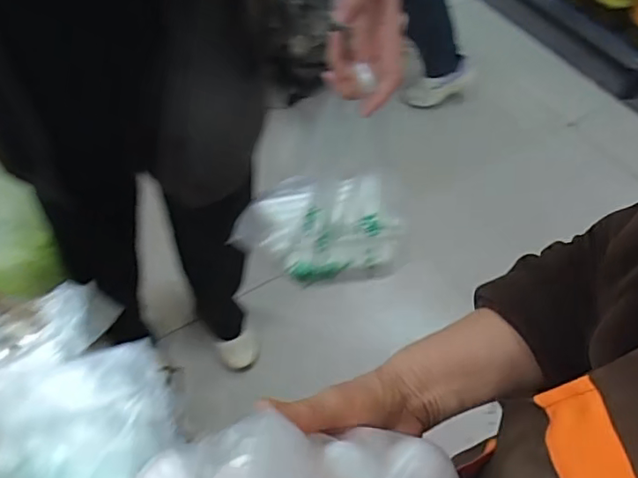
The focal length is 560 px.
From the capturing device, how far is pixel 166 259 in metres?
1.262

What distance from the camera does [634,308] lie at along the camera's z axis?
0.831ft

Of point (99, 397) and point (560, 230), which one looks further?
point (560, 230)

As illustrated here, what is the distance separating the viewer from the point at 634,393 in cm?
24.1

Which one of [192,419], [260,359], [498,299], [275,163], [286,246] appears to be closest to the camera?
[498,299]

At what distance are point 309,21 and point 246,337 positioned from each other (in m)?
1.221

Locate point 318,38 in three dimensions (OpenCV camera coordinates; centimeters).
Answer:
(-0.1, -77.1, 217.3)

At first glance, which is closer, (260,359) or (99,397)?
(99,397)

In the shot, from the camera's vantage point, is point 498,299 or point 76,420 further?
point 76,420

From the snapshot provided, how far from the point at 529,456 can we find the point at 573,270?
0.543 ft

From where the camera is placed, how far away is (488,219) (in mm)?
2338

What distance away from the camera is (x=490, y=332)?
40.3 centimetres

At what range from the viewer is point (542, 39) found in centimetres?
244.7

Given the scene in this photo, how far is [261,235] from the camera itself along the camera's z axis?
0.713 metres

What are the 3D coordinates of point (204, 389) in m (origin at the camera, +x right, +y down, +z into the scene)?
(-0.300, 0.398, 1.500)

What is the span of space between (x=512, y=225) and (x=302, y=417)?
2146 millimetres

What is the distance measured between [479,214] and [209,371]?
1348 mm

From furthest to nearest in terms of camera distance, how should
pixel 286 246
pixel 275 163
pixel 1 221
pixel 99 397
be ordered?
pixel 275 163 > pixel 1 221 > pixel 286 246 > pixel 99 397

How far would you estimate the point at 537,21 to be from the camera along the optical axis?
247.4 cm

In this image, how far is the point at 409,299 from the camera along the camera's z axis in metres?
1.640

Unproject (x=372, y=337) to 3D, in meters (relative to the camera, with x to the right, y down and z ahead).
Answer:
(0.157, 0.290, 1.654)

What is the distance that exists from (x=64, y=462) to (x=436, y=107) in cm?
205.8

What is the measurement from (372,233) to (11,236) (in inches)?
29.13
